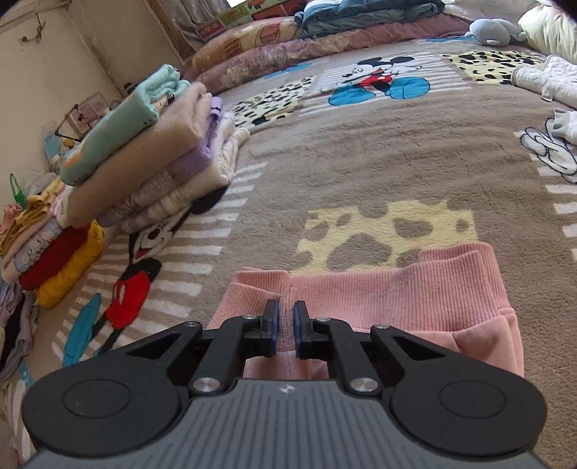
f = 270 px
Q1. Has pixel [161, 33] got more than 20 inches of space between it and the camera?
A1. Yes.

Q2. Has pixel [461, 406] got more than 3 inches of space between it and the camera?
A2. No.

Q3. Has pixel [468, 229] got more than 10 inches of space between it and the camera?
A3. No.

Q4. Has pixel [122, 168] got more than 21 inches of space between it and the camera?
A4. No.

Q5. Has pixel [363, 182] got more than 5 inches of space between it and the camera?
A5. Yes.

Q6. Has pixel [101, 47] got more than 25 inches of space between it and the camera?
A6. Yes.

